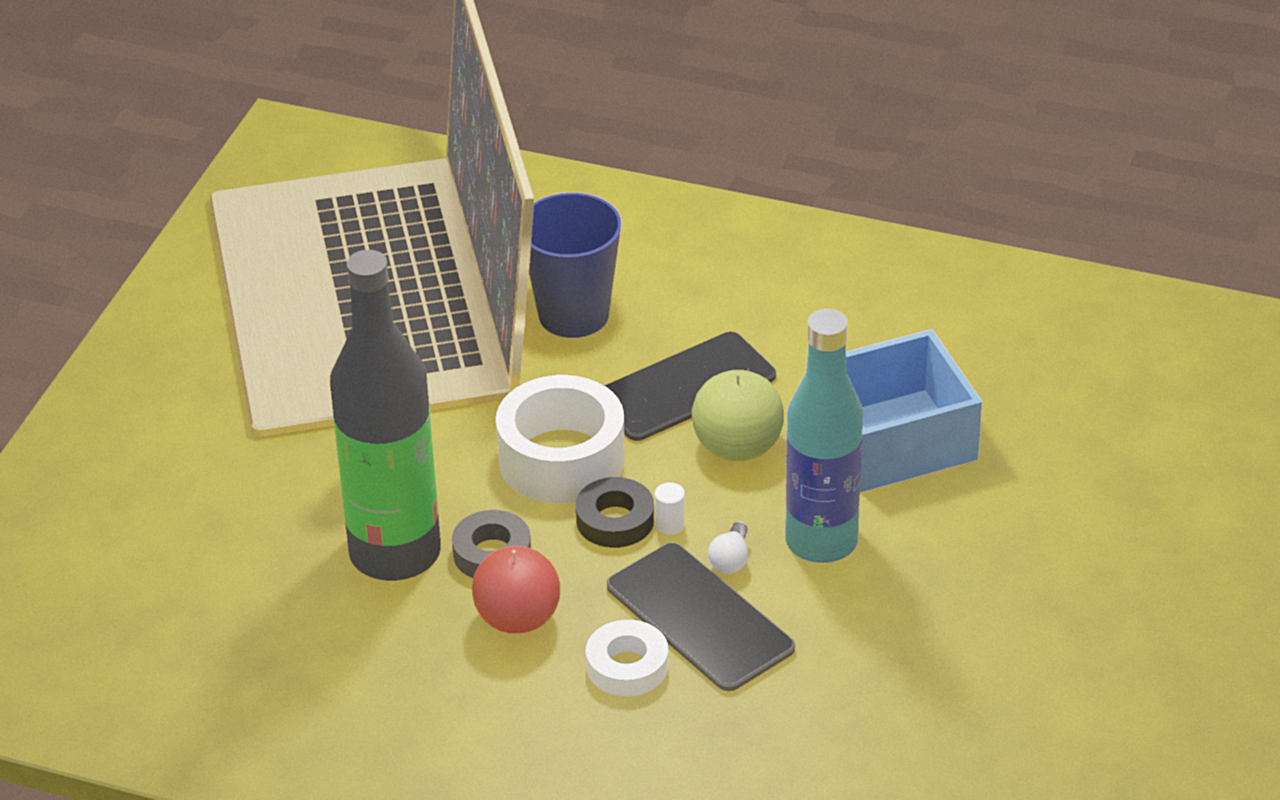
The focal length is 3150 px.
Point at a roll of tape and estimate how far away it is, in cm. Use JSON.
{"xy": [559, 413], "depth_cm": 266.1}
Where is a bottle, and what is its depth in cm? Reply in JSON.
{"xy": [824, 449], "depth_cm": 246.5}
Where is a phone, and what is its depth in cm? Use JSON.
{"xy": [680, 382], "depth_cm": 270.4}
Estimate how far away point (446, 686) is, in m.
2.45
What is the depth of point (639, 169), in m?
4.22
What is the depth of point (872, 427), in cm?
257.2
